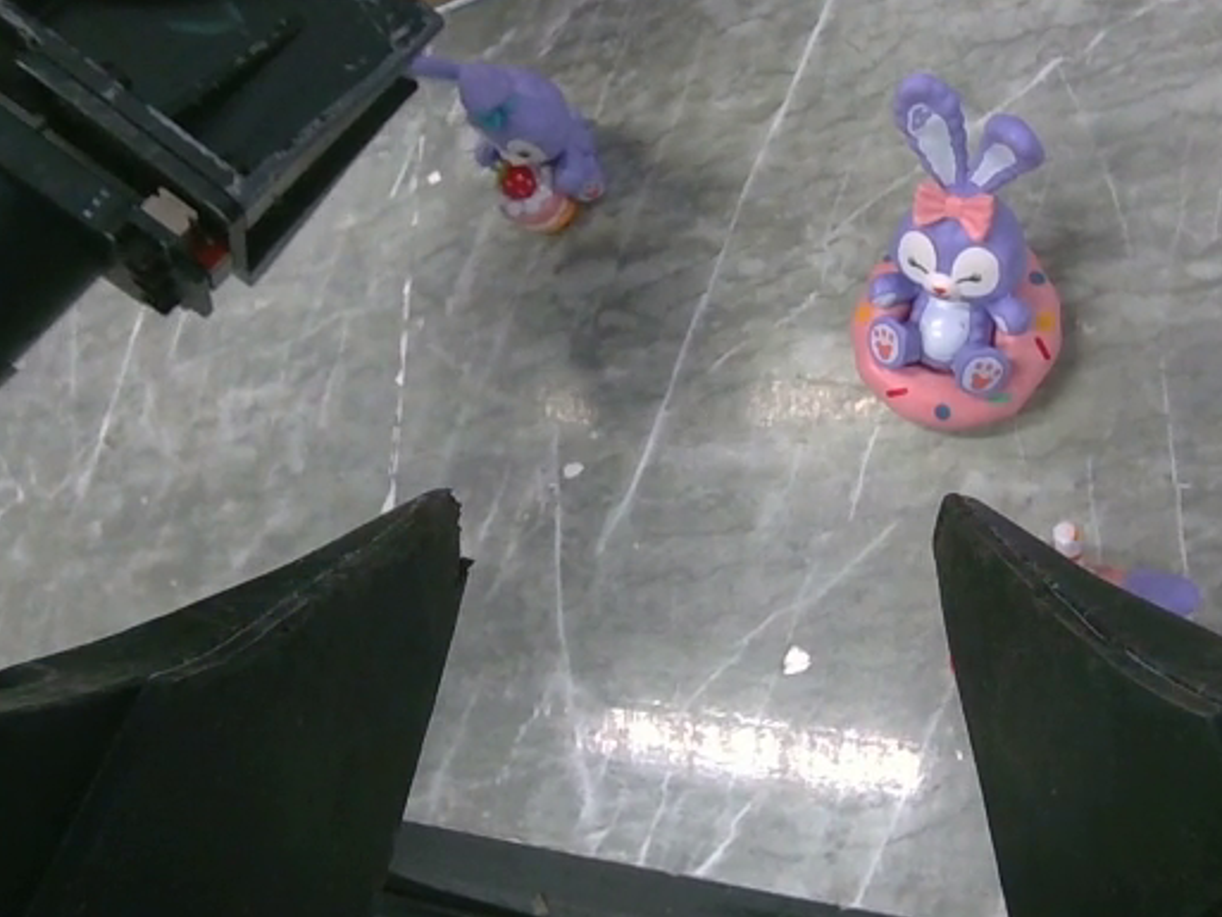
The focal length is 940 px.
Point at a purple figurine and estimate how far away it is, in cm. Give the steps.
Position in the image: (534, 134)
Edges: (477, 62), (575, 214)
Apparent size = √((575 − 477)² + (214 − 62)²) = 181 px
Real size ≈ 6.6 cm
Depth = focal length × real size / apparent size = 940 × 6.6 / 181 = 34.3 cm
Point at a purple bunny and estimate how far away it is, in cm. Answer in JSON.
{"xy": [958, 253], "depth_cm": 25.1}
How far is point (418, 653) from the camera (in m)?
0.13
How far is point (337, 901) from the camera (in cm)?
10.3
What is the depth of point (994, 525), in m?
0.13
